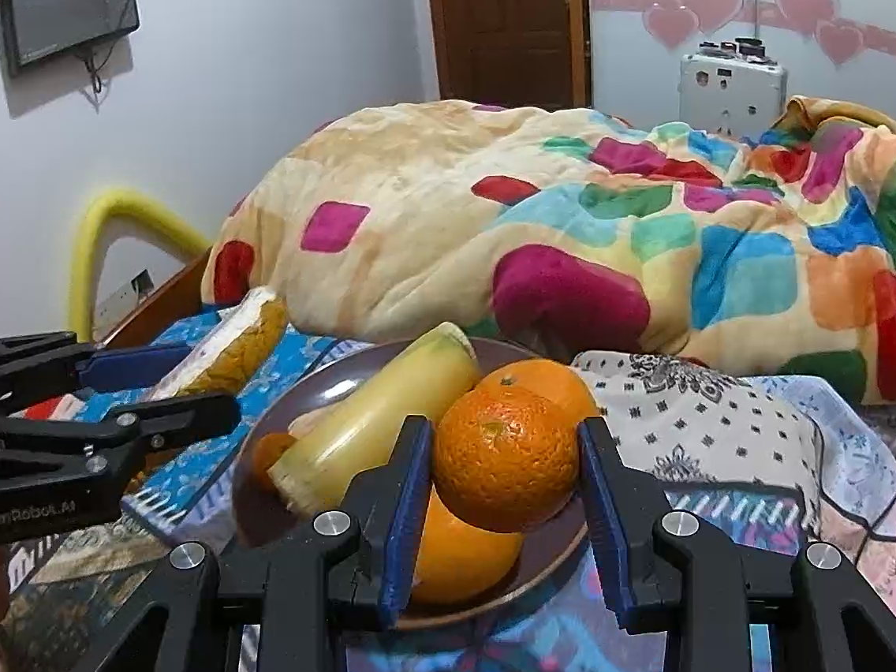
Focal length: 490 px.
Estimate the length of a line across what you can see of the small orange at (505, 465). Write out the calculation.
Real span: about 3.3 cm
Edges: (505, 386), (505, 532)
Span in pixels = 532 - 386 = 146 px
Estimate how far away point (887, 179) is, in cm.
46.5
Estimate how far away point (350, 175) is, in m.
0.672
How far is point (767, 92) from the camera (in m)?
1.270
